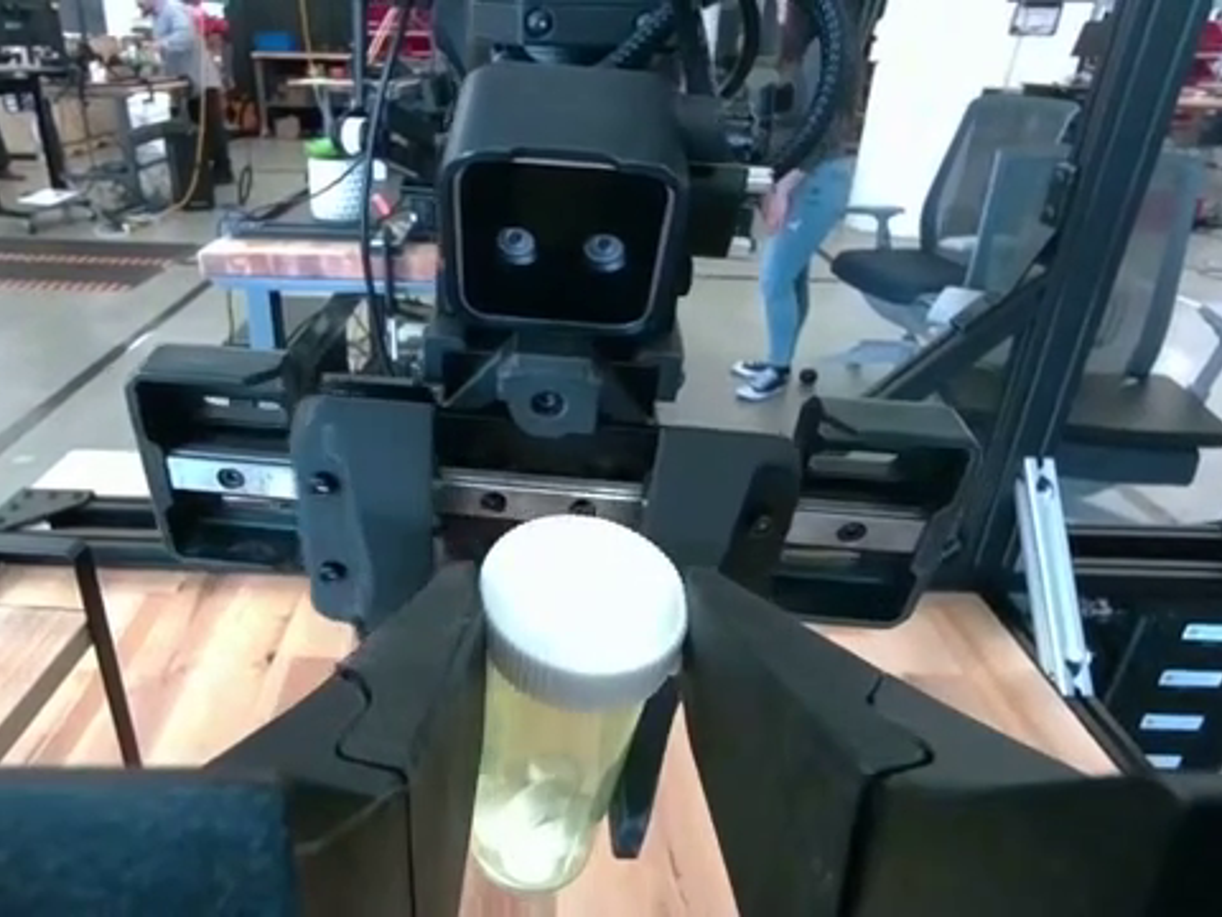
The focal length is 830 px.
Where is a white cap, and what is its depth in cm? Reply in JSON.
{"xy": [579, 582], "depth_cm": 10.1}
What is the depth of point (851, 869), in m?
0.063
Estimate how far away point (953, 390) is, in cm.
54.7
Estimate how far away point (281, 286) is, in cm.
154.5
